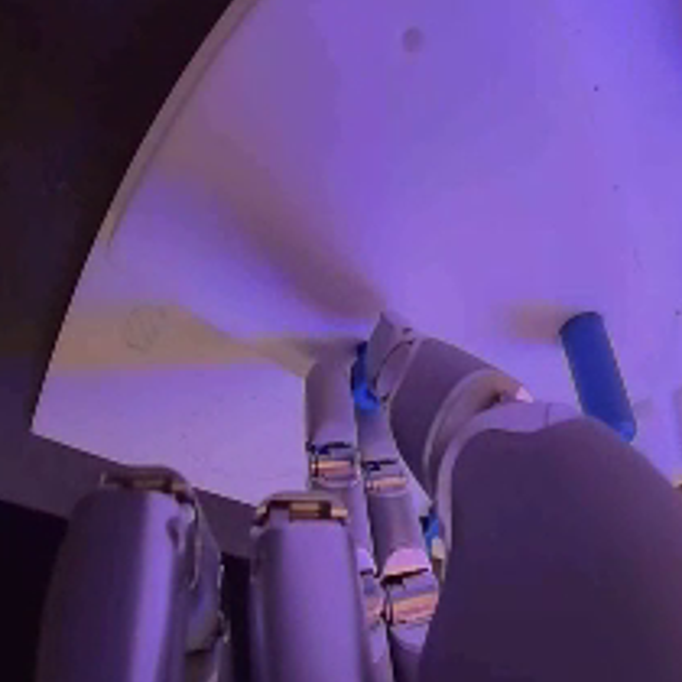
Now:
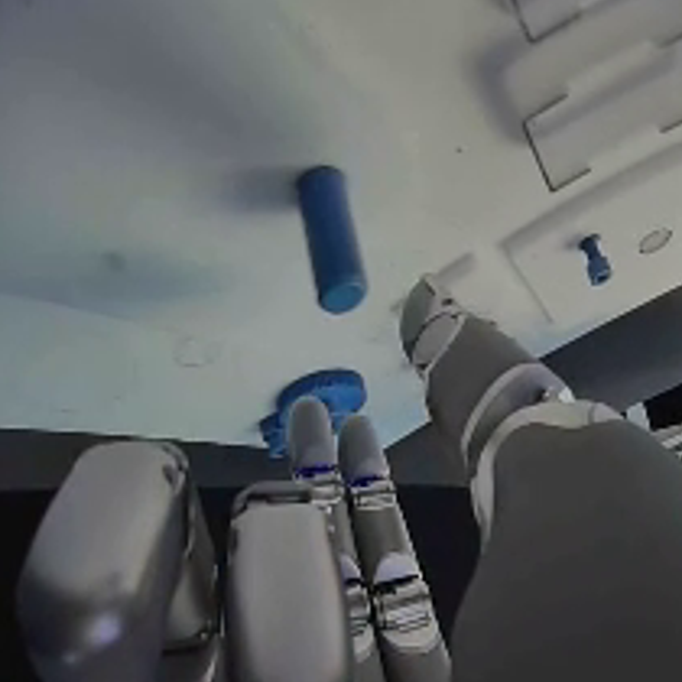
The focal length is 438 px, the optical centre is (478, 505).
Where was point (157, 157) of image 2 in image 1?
[440, 255]
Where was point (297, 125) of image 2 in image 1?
[571, 264]
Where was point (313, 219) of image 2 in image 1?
[582, 360]
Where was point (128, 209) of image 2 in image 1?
[388, 296]
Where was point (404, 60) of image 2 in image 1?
[674, 231]
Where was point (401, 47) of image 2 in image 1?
[676, 220]
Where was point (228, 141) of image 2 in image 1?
[509, 261]
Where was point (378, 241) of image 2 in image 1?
hidden
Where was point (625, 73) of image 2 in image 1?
out of view
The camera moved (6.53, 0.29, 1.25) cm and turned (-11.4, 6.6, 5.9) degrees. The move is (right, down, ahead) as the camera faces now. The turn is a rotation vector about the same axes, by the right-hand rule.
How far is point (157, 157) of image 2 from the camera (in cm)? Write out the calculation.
Same point in image 1: (440, 255)
Lens distortion: too large to triangulate
Depth ≈ 9.6 cm
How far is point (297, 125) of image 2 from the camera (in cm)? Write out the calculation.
Same point in image 1: (571, 264)
Lens distortion: too large to triangulate
Depth ≈ 11.2 cm
